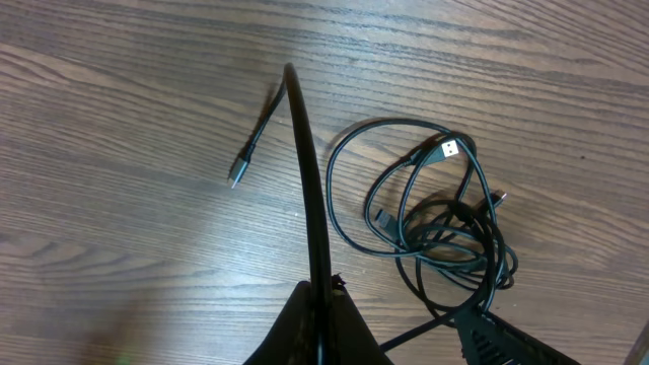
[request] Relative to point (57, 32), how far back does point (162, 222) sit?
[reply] ~6.7 centimeters
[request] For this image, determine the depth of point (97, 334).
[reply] ~34.0 centimeters
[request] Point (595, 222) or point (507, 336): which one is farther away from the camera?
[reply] Point (595, 222)
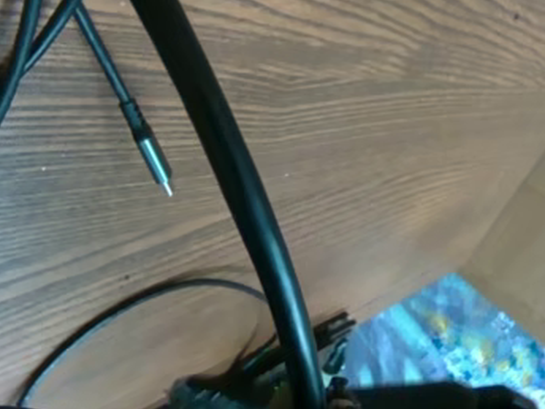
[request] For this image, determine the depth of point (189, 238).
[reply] ~31.0 centimeters
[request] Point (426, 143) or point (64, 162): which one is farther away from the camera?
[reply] Point (426, 143)
